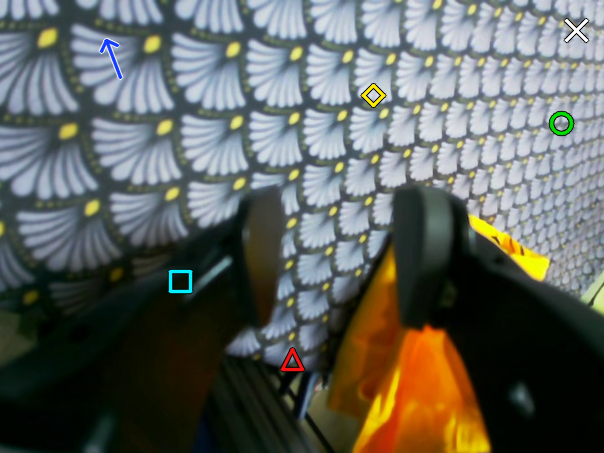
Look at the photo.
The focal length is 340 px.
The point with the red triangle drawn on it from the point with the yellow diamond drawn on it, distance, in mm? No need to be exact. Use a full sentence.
The point with the red triangle drawn on it and the point with the yellow diamond drawn on it sit about 176 millimetres from each other.

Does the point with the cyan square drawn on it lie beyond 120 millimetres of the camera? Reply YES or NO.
NO

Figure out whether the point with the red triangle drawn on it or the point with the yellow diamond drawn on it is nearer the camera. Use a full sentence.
Of the point with the yellow diamond drawn on it and the point with the red triangle drawn on it, the lower depth value goes to the point with the yellow diamond drawn on it.

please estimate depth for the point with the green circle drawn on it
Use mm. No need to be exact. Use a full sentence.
Relative to the camera, the point with the green circle drawn on it sits at a depth of 308 millimetres.

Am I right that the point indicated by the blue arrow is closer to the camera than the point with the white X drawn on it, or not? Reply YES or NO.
YES

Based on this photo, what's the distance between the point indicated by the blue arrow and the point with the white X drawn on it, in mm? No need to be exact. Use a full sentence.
The 3D distance between the point indicated by the blue arrow and the point with the white X drawn on it comes to 335 millimetres.

